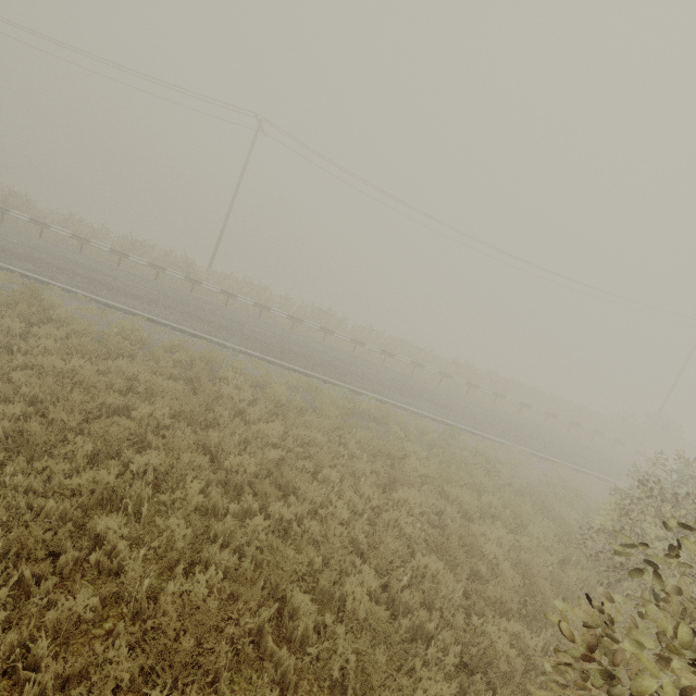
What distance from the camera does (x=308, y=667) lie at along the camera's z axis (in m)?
3.87

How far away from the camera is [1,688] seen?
2.84 meters

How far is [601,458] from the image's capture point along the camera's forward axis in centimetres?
1902

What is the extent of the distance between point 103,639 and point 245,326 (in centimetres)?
1366

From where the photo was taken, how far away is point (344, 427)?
9562 millimetres

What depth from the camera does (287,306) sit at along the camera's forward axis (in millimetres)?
22359

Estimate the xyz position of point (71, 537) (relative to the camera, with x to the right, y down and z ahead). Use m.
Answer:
(-3.34, 2.29, 4.20)

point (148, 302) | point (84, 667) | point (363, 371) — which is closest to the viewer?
point (84, 667)

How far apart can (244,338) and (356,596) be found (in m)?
11.5

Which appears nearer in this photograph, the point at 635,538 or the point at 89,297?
the point at 635,538

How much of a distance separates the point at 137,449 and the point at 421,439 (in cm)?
840

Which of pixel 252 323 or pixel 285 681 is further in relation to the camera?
pixel 252 323

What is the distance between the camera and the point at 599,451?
20.7 meters

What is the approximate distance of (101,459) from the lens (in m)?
5.46

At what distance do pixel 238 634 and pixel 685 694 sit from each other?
3727mm

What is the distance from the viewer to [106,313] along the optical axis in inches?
444

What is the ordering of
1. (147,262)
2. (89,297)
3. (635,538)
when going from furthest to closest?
1. (147,262)
2. (89,297)
3. (635,538)

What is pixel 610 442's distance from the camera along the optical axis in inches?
1075

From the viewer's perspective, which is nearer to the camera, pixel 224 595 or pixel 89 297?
pixel 224 595

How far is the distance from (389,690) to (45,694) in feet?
9.89

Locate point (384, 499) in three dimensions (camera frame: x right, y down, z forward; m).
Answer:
(0.74, 3.10, 7.11)

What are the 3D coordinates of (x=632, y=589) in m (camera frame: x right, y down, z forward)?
(5.43, 4.62, 6.64)

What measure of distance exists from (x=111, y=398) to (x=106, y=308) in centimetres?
707
